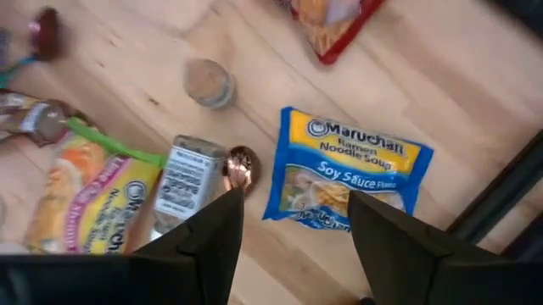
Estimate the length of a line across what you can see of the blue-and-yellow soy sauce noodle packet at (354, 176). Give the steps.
True span ≈ 14.5 cm
Endpoints: (274, 162), (419, 188)
Span in pixels = √((419 − 274)² + (188 − 162)²) = 147 px
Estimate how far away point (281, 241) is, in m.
0.291
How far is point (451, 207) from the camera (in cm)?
27.3
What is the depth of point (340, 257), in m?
0.286
